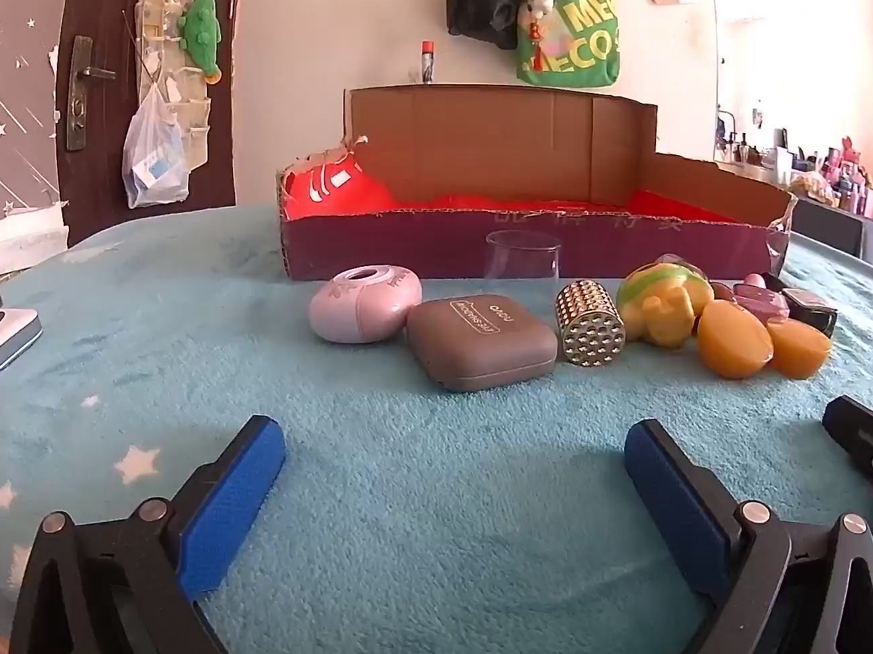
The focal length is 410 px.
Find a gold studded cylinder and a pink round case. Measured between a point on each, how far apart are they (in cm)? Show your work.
Gold studded cylinder: pixel (591, 326), depth ≈ 14.8 cm
Pink round case: pixel (364, 305), depth ≈ 15.6 cm
Offset across the image ≈ 8.6 cm
Depth offset = 15.6 - 14.8 = 0.8 cm
Total distance = sqrt(offset across the image^2 + depth offset^2) = sqrt(8.6^2 + 0.8^2) = 8.6 cm
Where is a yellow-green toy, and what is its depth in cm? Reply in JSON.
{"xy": [662, 299], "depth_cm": 15.2}
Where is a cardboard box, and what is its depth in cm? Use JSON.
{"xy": [468, 163], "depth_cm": 45.4}
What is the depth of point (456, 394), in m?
0.135
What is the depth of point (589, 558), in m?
0.074
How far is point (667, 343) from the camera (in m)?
0.156
